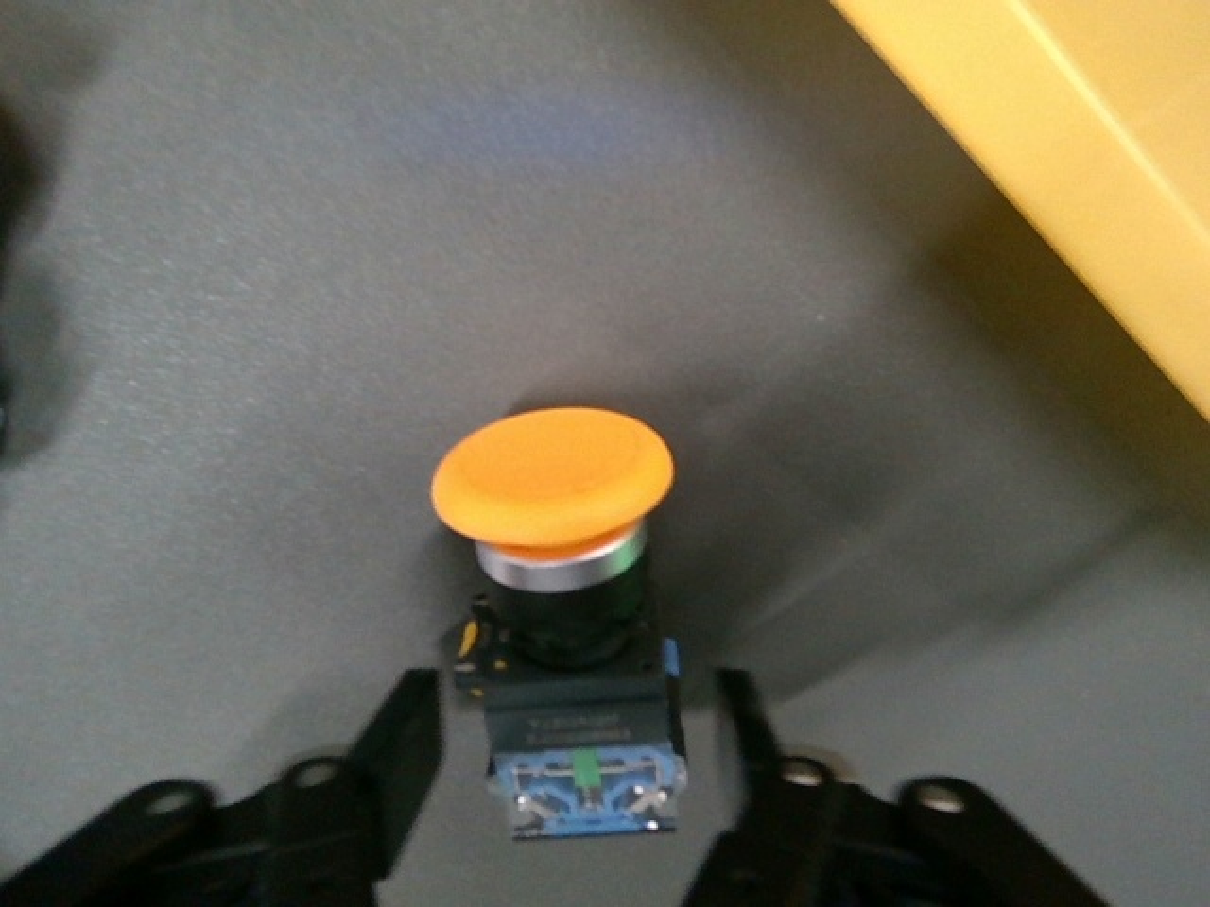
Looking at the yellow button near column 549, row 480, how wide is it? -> Roughly 3.6 cm.
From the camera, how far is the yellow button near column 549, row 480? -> It's about 10.7 cm away.
